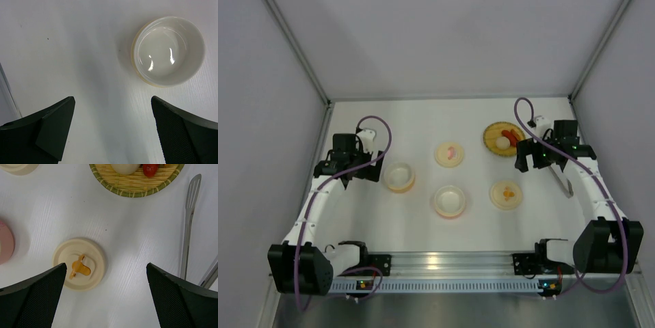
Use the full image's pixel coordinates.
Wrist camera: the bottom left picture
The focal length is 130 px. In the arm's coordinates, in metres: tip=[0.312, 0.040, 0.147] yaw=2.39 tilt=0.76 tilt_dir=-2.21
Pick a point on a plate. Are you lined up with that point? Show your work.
Plate: pixel (136, 183)
Where the gripper would land if lowered straight down: (113, 249)
Error right in the image ≈ 0.043 m
Error up in the image ≈ 0.125 m
Image right, in the arm's axes = (cos(yaw), sin(yaw)) = (cos(2.39), sin(2.39)) = (-0.731, 0.683)
Image up, in the arm's axes = (-sin(yaw), cos(yaw)) = (-0.683, -0.731)
Move = error right × image right + error up × image up = 0.043 × (-0.731, 0.683) + 0.125 × (-0.683, -0.731) = (-0.117, -0.062) m
New position = tip + move = (0.312, 0.040) + (-0.117, -0.062) = (0.195, -0.022) m
Length of the move = √((-0.117)² + (-0.062)²) = 0.132 m
Lined up (within 0.02 m)? 0.132 ≥ 0.02, so no
